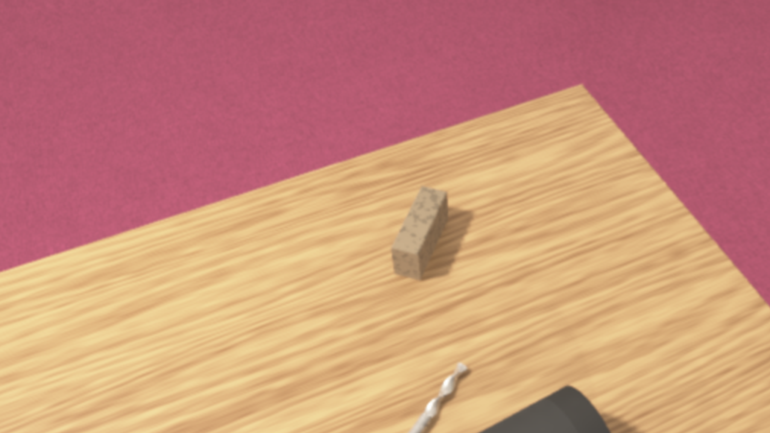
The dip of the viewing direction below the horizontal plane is 49 deg.
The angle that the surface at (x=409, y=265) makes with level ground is 90 deg.
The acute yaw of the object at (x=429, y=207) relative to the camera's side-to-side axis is 68 deg.
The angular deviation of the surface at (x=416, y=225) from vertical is 90 deg.
